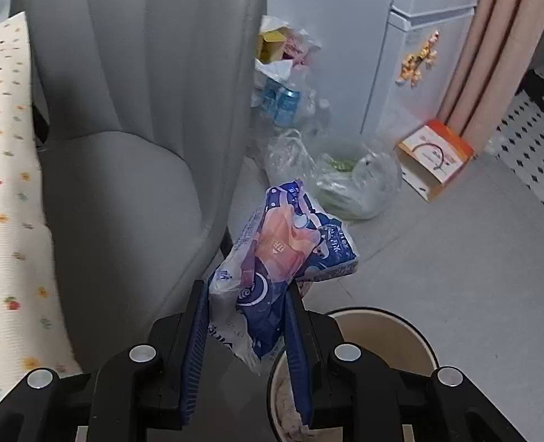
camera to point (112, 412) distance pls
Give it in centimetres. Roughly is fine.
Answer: 6 cm
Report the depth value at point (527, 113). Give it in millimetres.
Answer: 1473 mm
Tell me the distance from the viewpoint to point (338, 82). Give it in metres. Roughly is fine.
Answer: 0.95 m
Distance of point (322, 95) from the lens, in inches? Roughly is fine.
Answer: 41 in
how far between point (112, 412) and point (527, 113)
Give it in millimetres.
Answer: 2151 mm
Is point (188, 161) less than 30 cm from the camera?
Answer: No
